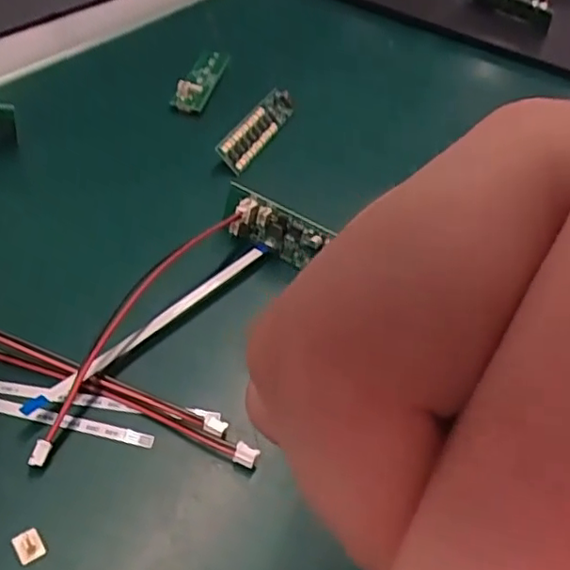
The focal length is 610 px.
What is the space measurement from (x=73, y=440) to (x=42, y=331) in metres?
0.284

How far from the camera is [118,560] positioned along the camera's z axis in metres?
0.159

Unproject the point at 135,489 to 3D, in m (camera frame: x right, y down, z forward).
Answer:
(-0.043, 0.059, 0.174)

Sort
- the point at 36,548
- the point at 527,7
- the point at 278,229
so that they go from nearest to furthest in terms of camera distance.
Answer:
the point at 36,548, the point at 278,229, the point at 527,7

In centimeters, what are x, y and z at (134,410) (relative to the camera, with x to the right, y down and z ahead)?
(-4.8, 4.0, 19.4)

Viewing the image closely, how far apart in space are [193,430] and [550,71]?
428 mm

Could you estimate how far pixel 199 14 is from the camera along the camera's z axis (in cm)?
46.4

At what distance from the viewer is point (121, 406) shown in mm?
194

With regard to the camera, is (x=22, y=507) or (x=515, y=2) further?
(x=515, y=2)

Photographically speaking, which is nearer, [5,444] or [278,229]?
[5,444]

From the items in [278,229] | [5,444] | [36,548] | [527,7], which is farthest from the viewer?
[527,7]

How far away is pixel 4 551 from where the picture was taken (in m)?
0.156

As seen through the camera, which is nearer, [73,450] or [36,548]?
[36,548]

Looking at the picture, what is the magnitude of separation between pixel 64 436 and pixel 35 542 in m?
0.033

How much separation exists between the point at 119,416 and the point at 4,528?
0.045 metres

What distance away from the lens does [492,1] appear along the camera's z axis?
570mm

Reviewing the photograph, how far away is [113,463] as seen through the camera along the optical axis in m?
0.180

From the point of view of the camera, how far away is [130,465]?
0.180m

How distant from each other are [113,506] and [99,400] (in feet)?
0.119

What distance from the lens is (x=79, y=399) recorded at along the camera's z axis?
0.193m

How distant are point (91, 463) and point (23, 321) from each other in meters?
0.292

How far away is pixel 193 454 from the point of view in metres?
0.186

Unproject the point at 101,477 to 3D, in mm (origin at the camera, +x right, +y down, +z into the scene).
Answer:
(-53, 56, 176)
